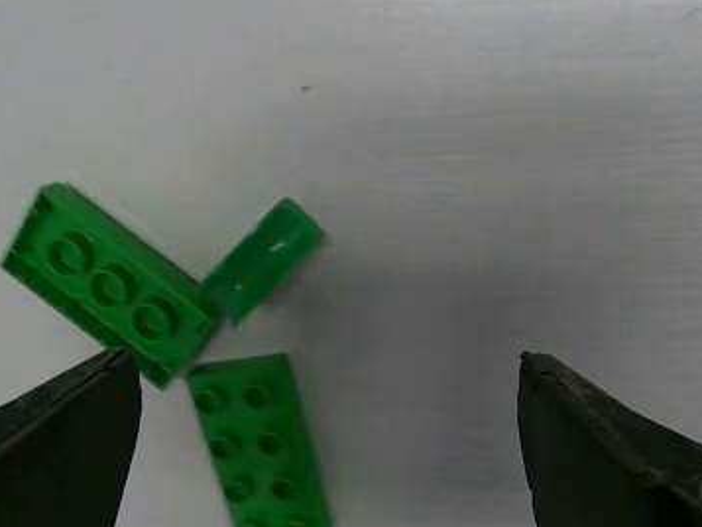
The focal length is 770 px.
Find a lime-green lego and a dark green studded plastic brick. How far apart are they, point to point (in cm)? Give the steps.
Lime-green lego: pixel (286, 234), depth ≈ 21.3 cm
Dark green studded plastic brick: pixel (246, 404), depth ≈ 23.4 cm
Gap in the image plane ≈ 5.2 cm
Depth gap = 23.4 - 21.3 = 2.1 cm
Total distance = √(gap in the image plane² + depth gap²) = √(5.2² + 2.1²) = 5.6 cm
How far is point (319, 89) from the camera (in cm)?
20.9
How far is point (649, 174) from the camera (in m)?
0.20
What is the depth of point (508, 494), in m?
0.24
